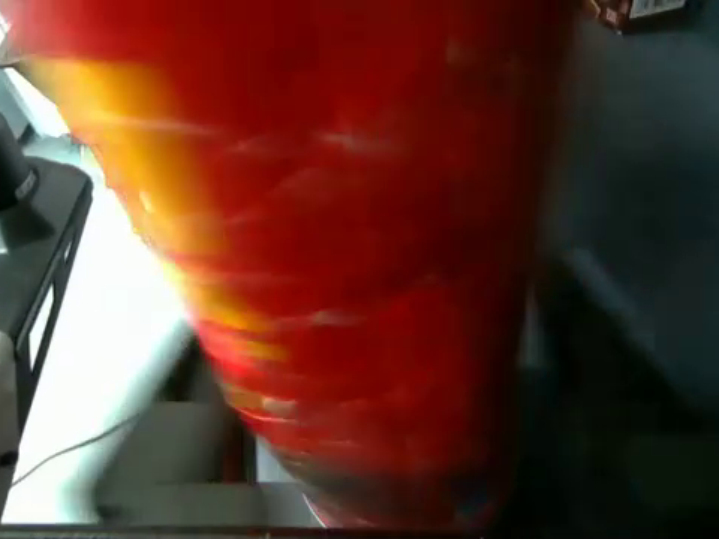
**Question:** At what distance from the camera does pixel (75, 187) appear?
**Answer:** 46.6 cm.

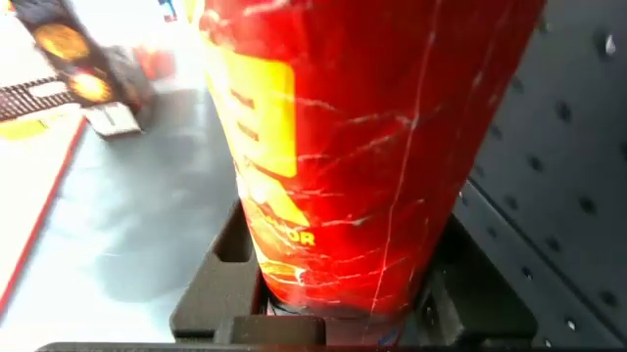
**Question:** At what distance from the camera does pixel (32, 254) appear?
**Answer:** 20.3 cm.

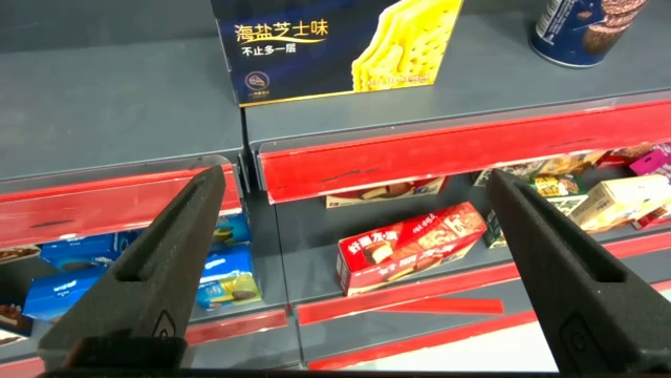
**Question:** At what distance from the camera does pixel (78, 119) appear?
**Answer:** 22.3 cm.

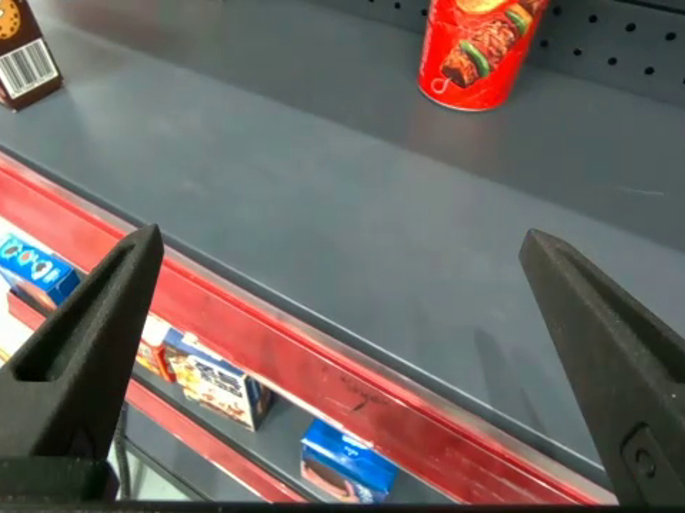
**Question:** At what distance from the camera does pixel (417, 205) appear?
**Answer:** 25.0 cm.

